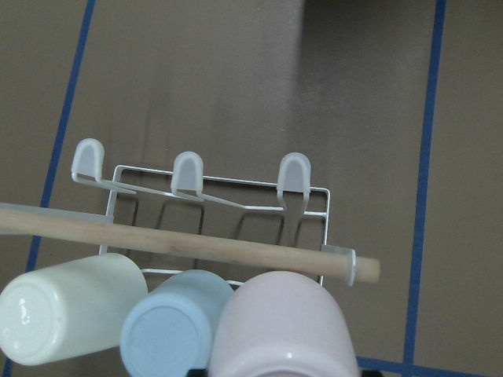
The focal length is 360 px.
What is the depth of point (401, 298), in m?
0.359
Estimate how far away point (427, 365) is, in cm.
34.8
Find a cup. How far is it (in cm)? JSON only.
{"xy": [65, 310], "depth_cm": 22.2}
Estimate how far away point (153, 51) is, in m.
0.418
